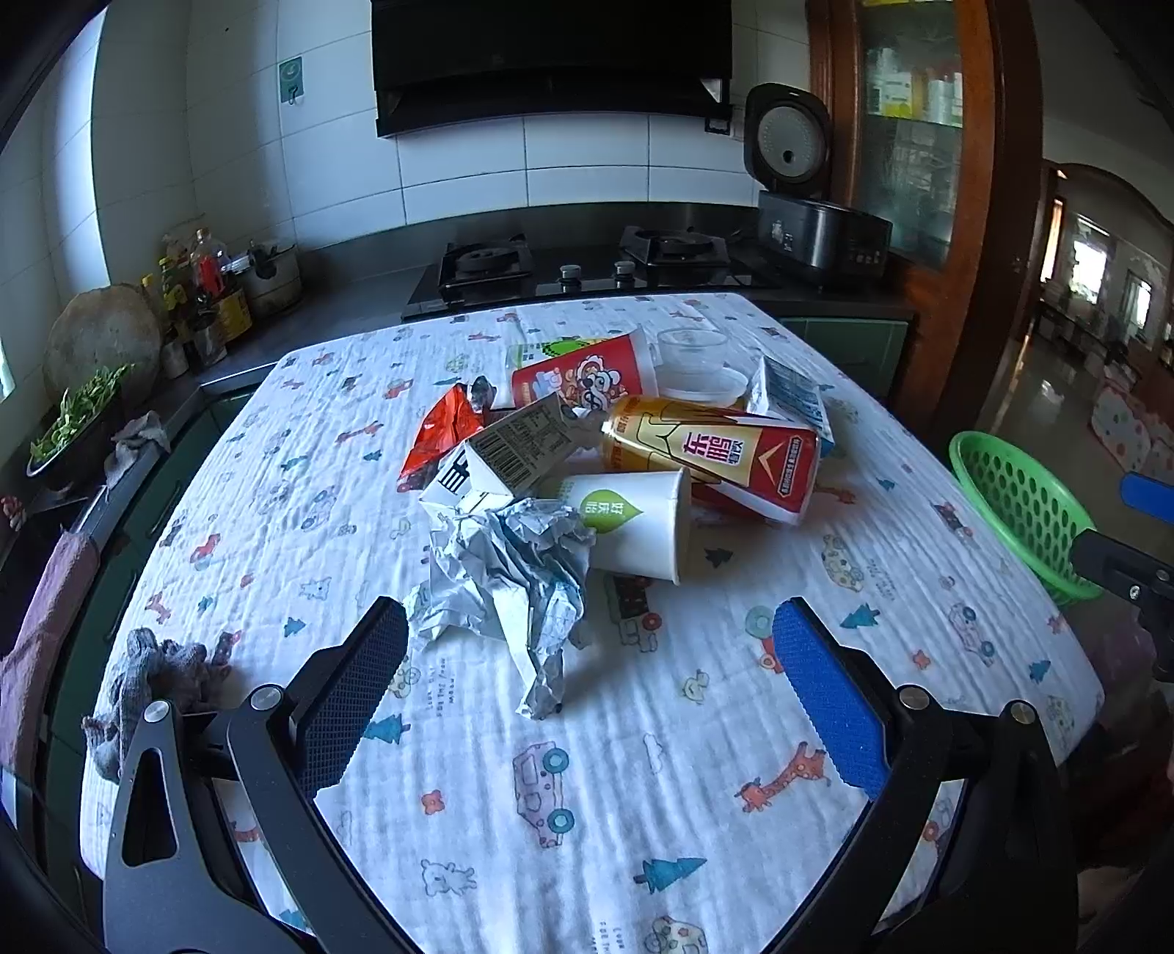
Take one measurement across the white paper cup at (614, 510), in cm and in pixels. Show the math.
Actual size ≈ 5.4 cm
Edge pixels: (614, 472), (614, 572)
Size in the image = 572 − 472 = 100 px
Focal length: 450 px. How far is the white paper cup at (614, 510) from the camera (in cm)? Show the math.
Distance = focal length × actual size / size in the image = 450 × 5.4 / 100 = 24.3 cm
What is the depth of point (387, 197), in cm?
92.5
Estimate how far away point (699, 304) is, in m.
0.666
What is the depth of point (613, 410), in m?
0.311
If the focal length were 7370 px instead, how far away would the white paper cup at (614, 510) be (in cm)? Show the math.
Distance = focal length × actual size / size in the image = 7370 × 5.4 / 100 = 398.0 cm
